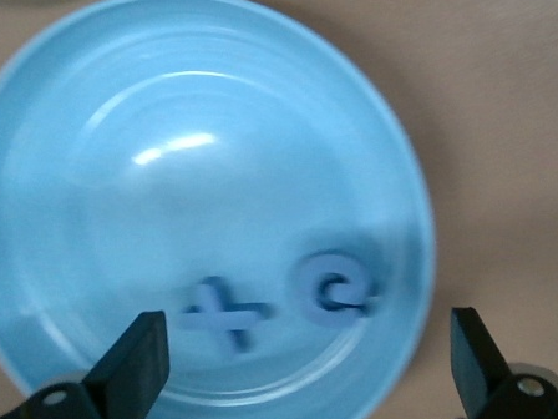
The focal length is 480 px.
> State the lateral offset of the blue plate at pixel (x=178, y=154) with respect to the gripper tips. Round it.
Approximately 6 centimeters left.
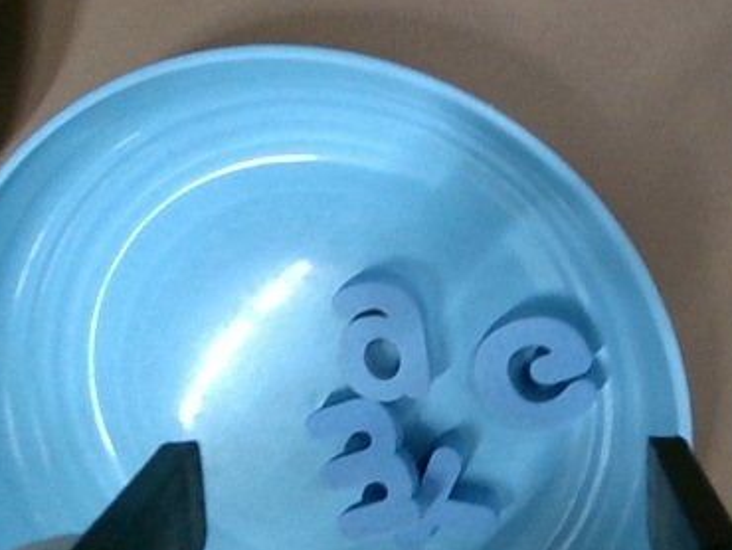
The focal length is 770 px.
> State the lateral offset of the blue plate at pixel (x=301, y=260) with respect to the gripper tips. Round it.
Approximately 4 centimeters left.
